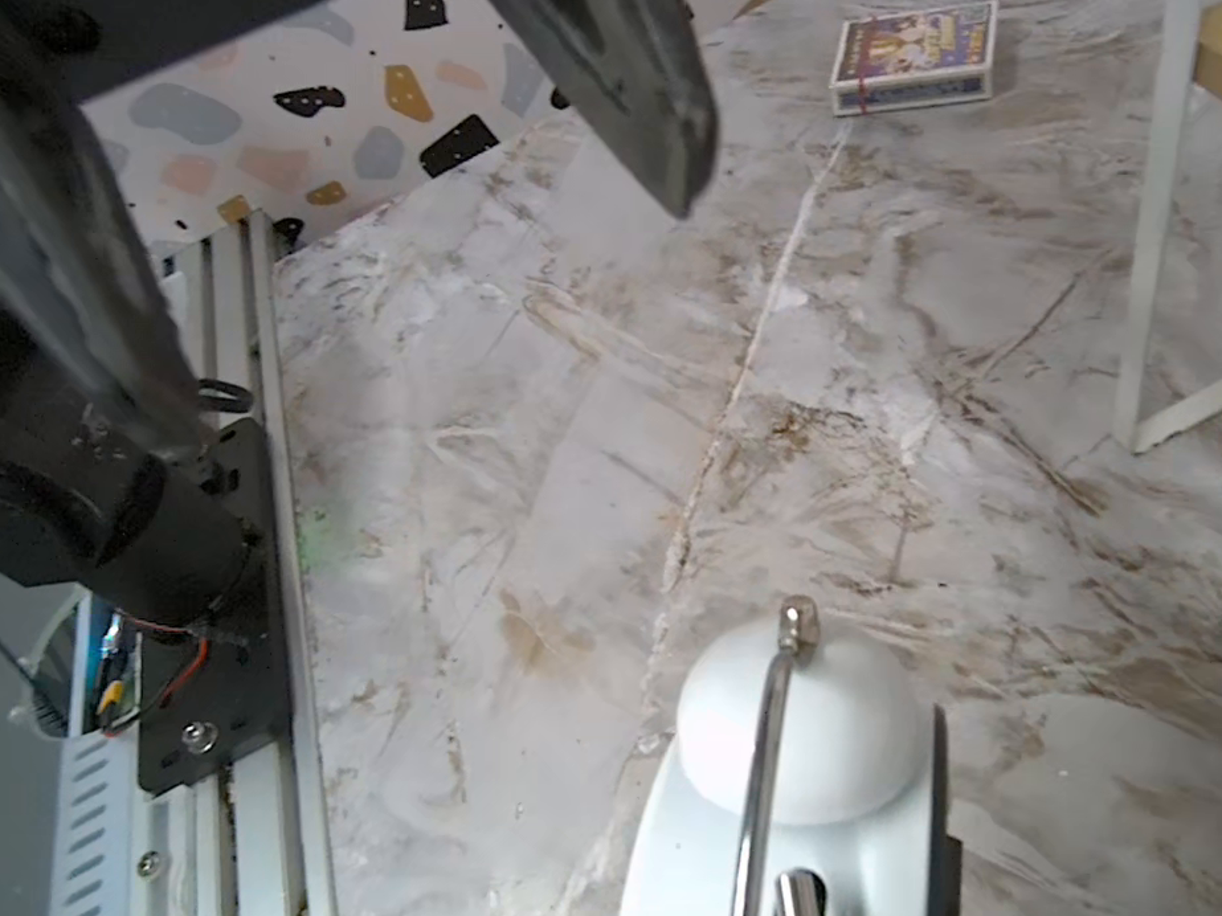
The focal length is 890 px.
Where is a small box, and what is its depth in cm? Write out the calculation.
Pixel: (922, 56)
Endpoints: (834, 67), (993, 49)
Span in the image = √((993 − 834)² + (67 − 49)²) = 160 px
True span ≈ 8.8 cm
Depth = focal length × true span / span in the image = 890 × 8.8 / 160 = 49.0 cm
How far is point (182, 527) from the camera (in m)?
0.405
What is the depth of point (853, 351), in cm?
42.5
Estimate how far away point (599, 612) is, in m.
0.387
